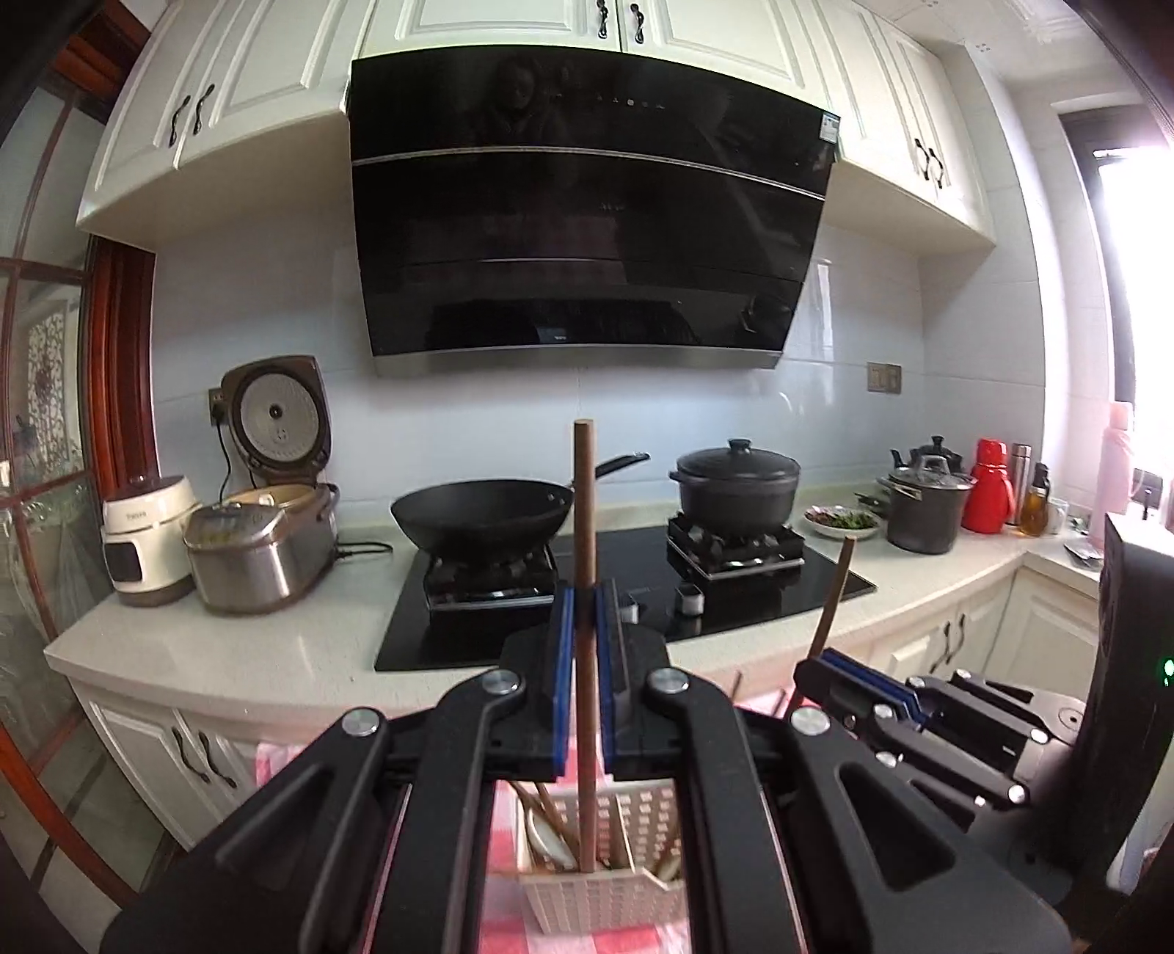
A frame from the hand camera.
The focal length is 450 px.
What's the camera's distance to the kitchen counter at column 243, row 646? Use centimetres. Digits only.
51.5

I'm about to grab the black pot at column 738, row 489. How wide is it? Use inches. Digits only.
6.5

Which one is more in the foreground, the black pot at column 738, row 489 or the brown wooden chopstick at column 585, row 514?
brown wooden chopstick

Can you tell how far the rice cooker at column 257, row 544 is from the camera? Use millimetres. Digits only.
583

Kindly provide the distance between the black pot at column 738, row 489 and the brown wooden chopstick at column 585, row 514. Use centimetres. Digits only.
63.4

